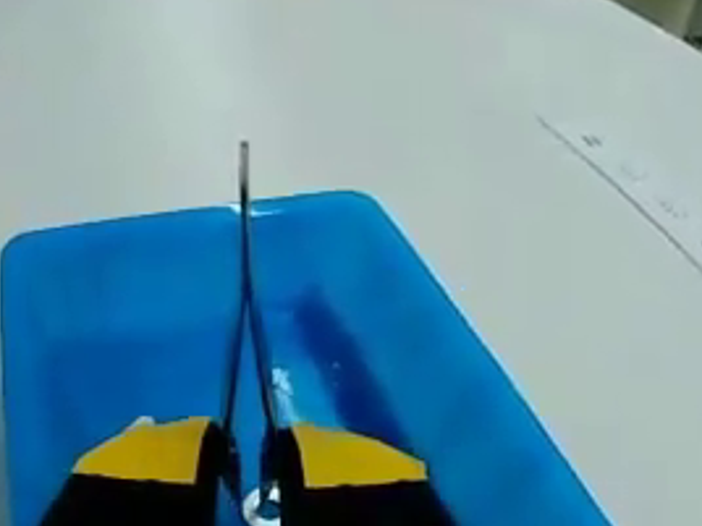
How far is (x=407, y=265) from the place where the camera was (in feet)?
0.565

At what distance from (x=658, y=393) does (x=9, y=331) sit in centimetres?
24.7

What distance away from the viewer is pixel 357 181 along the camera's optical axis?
0.291 meters

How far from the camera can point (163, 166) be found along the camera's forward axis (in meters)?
0.269

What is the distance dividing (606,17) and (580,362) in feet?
2.519

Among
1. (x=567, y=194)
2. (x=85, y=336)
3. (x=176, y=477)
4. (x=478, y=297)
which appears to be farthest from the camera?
(x=567, y=194)

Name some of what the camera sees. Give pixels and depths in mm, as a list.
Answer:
- tweezers [244,273]: 183 mm
- container [462,404]: 154 mm

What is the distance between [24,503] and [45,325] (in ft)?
0.241

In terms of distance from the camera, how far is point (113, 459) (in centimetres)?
8.7

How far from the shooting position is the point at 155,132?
0.290 m

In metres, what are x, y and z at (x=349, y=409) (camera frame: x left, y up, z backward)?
(-0.001, -0.050, -0.186)

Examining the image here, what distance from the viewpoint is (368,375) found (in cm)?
19.2

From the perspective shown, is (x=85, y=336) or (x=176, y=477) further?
(x=85, y=336)

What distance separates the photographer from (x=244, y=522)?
14.7 centimetres

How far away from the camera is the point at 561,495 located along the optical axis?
0.122 metres

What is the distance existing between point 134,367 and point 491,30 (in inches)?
20.79

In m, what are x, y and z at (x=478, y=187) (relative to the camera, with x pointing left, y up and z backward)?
(-0.074, 0.042, -0.311)

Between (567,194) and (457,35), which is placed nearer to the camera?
(567,194)
